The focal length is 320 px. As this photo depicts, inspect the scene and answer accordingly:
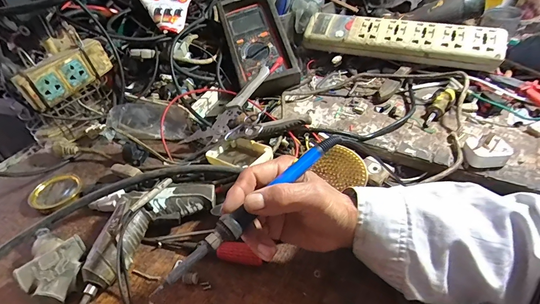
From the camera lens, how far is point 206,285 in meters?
0.345

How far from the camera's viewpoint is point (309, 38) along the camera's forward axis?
2.058 feet

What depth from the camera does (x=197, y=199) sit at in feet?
1.313

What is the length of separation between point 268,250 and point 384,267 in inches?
4.63

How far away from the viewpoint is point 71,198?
432mm

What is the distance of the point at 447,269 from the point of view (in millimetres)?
306

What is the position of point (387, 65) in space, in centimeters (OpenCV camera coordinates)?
(22.5, -16.7, 62.6)

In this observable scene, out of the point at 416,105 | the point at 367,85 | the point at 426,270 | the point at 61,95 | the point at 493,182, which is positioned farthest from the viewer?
the point at 367,85

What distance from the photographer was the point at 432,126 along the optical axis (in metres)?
0.496

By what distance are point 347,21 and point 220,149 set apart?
36.7 centimetres

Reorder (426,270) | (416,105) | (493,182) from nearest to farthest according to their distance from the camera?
(426,270), (493,182), (416,105)

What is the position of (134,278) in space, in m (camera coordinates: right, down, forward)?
(-0.153, 0.143, 0.353)

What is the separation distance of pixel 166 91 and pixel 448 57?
1.629ft

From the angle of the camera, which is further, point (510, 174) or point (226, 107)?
point (226, 107)

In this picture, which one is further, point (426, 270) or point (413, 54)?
point (413, 54)

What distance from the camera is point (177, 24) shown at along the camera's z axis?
0.585 meters

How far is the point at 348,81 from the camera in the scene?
0.594 metres

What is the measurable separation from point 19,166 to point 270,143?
15.99 inches

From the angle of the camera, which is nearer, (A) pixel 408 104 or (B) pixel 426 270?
(B) pixel 426 270

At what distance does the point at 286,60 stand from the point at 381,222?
0.361 m

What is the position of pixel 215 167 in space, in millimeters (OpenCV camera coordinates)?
(-72, 21, 412)

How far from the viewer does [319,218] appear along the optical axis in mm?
279

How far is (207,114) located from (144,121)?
0.360ft
